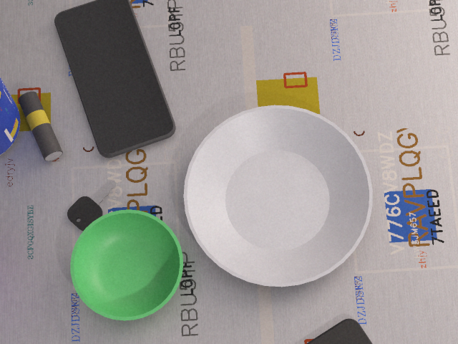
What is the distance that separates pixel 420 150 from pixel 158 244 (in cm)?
25.5

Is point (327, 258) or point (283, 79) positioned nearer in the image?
point (327, 258)

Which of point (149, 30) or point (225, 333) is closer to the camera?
point (225, 333)

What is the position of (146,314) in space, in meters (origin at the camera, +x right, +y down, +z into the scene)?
(-0.071, 0.121, 0.896)

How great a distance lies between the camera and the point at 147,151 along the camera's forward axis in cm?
97.0

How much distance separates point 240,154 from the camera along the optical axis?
3.150 feet

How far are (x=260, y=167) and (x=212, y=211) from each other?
0.201ft

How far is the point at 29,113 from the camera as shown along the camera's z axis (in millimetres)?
964

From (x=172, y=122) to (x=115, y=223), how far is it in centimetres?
11.0

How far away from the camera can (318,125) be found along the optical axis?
0.954 meters

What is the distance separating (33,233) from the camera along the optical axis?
37.32 inches

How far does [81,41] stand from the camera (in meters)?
0.996

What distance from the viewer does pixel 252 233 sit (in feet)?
3.086

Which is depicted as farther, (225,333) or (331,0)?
(331,0)

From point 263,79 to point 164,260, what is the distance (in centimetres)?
19.7

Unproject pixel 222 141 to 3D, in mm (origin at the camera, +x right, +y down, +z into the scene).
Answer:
(-6, -28, 953)

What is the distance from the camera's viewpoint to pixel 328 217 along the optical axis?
0.944 metres
